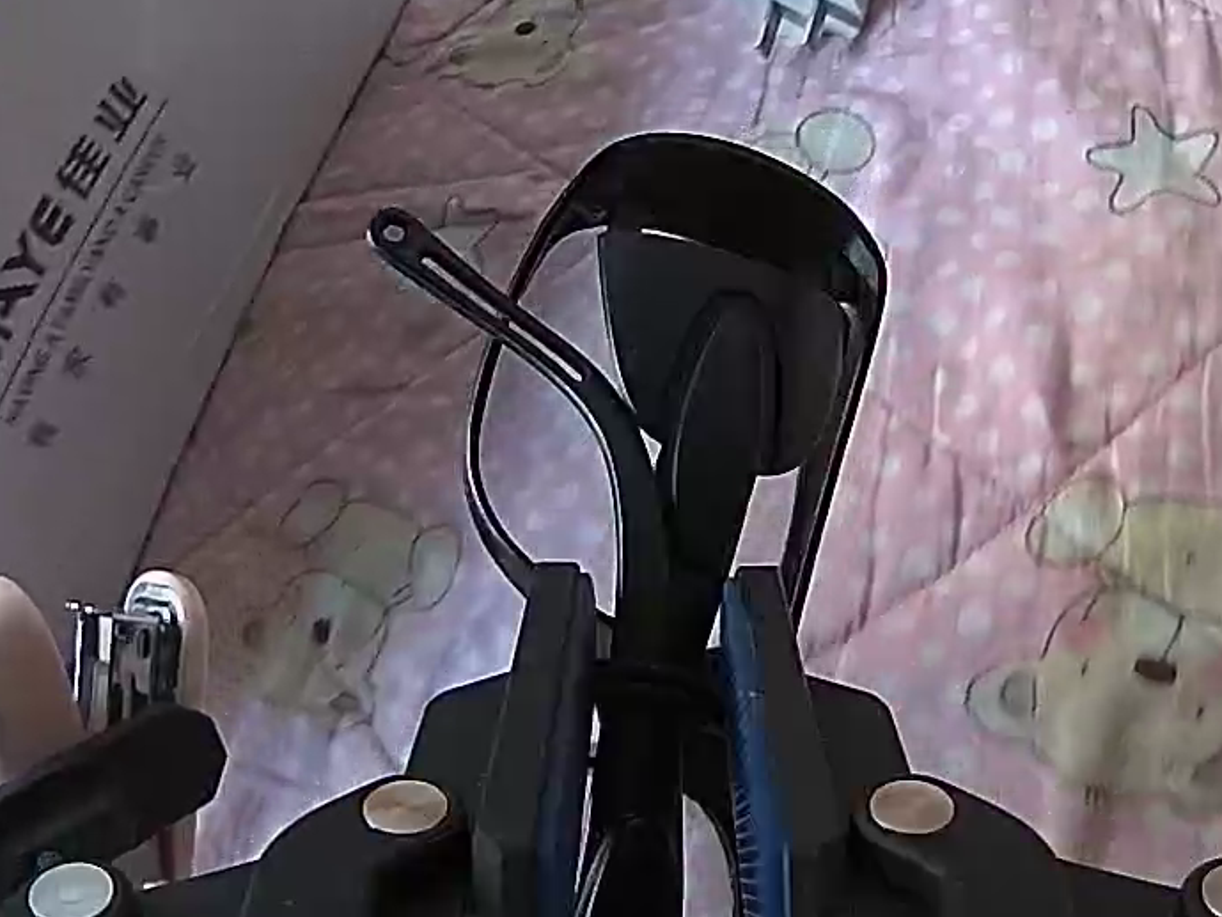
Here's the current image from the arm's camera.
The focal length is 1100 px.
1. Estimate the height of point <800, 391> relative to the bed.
6.9 cm
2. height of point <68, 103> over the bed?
8.6 cm
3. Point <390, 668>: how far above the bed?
0.0 cm
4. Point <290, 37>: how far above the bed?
3.5 cm
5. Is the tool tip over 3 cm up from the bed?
Yes
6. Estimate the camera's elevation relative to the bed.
18.8 cm
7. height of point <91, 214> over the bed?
6.4 cm
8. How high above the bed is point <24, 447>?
5.0 cm
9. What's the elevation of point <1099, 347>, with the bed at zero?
0.0 cm
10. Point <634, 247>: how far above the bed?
8.5 cm
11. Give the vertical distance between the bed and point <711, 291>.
7.9 cm
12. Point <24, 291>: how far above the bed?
7.0 cm
